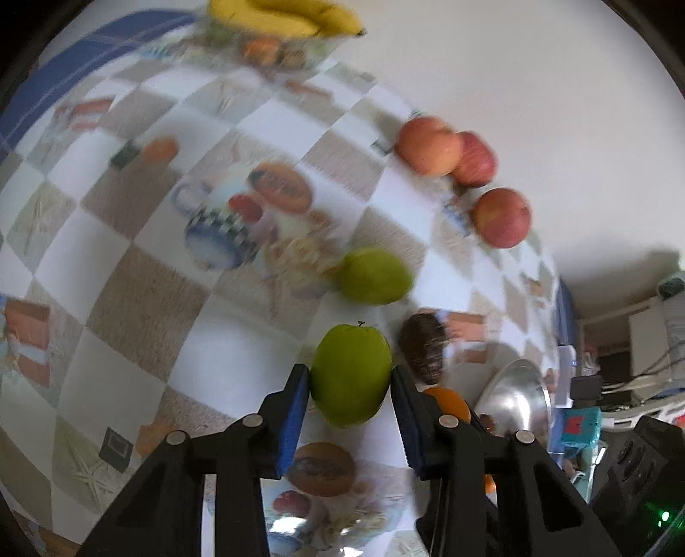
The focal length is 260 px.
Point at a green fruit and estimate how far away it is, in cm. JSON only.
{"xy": [353, 360], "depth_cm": 10.8}
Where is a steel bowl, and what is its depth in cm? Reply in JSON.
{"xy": [514, 399], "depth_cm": 25.9}
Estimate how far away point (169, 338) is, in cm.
12.4
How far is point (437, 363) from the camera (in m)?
0.18
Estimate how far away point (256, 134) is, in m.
0.17
